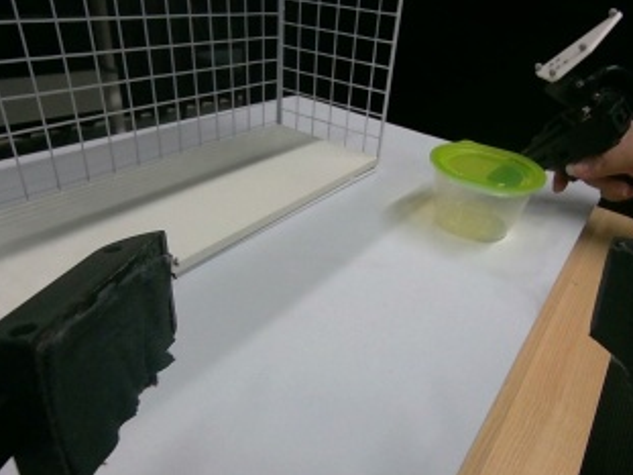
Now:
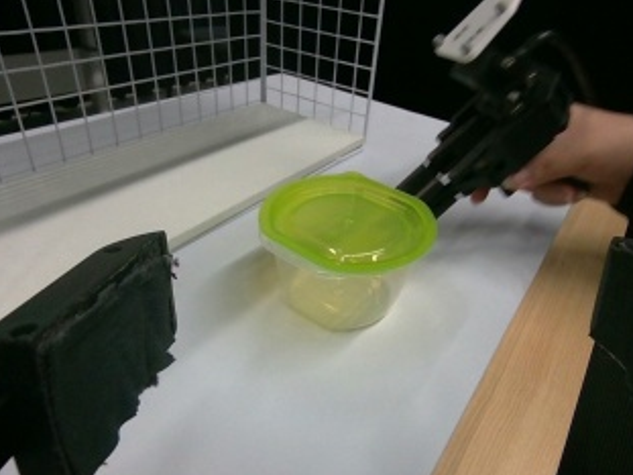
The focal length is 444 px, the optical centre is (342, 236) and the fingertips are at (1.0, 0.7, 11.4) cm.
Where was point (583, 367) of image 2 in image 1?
[603, 371]
